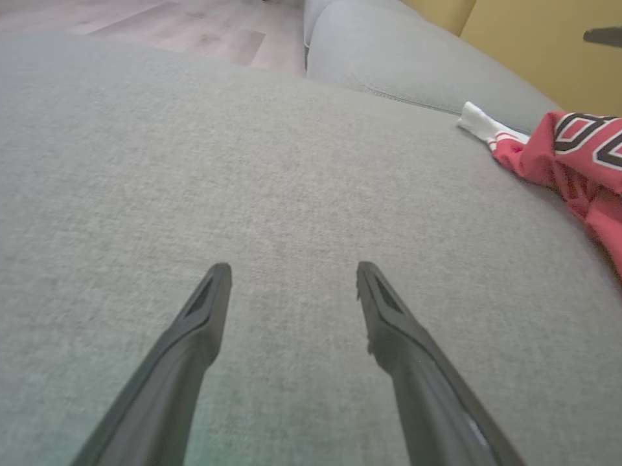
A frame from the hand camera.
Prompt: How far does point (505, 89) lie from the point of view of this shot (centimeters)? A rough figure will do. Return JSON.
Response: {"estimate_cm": 66}

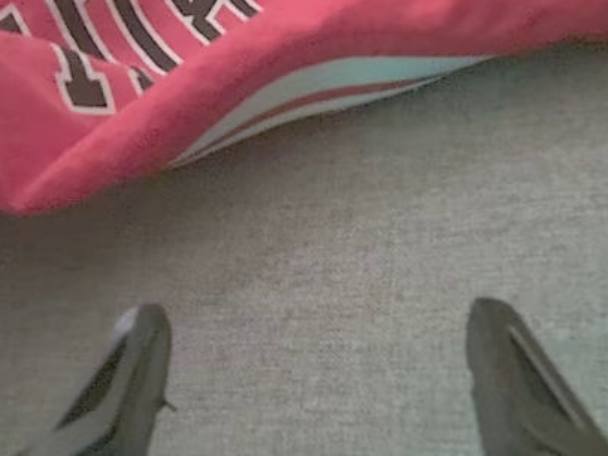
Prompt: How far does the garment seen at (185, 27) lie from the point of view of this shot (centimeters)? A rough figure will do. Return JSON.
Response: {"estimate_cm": 22}

